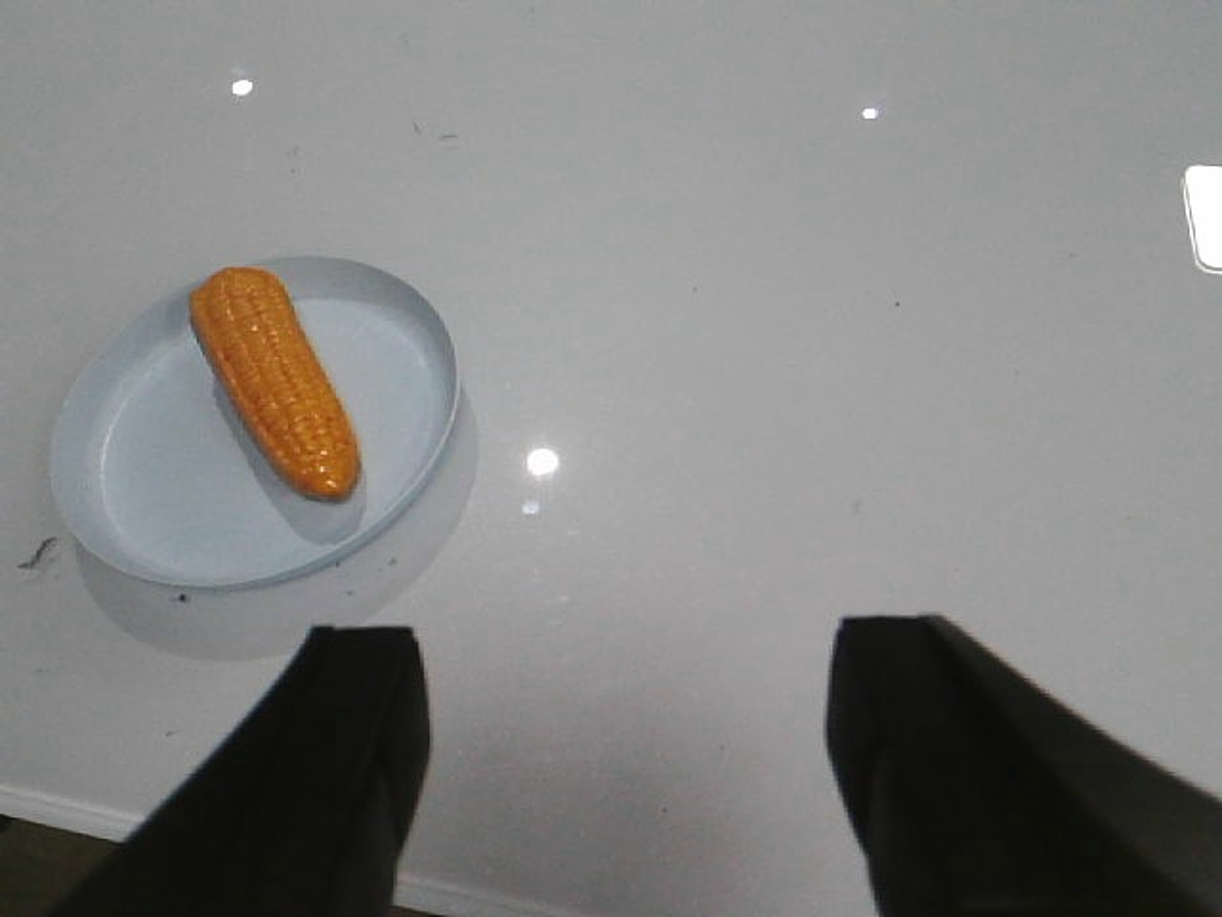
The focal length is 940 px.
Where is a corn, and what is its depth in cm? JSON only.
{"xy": [260, 354], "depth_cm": 41.7}
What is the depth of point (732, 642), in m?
0.371
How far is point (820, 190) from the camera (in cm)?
50.7
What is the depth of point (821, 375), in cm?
43.9
